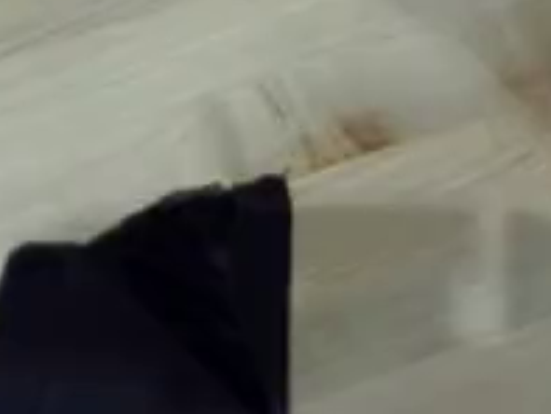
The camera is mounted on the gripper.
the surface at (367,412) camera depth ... 437 mm
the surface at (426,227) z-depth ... 444 mm
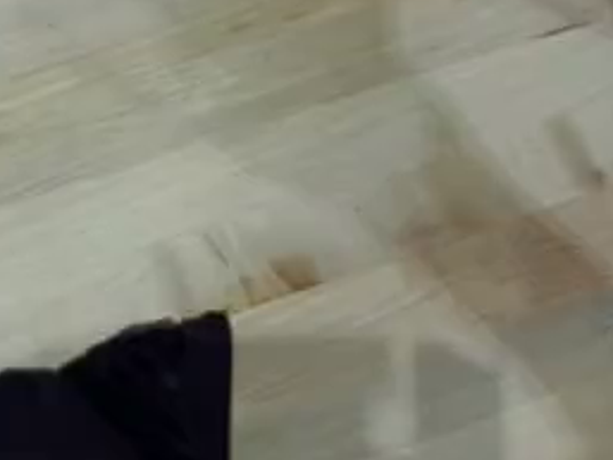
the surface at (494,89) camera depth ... 485 mm
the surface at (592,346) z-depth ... 461 mm
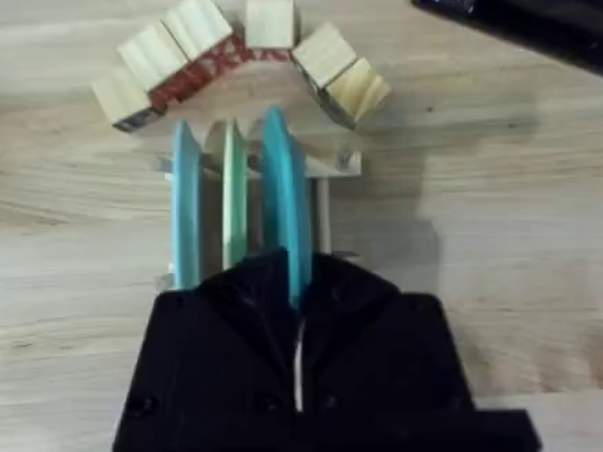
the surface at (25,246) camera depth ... 346 mm
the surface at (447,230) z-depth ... 336 mm
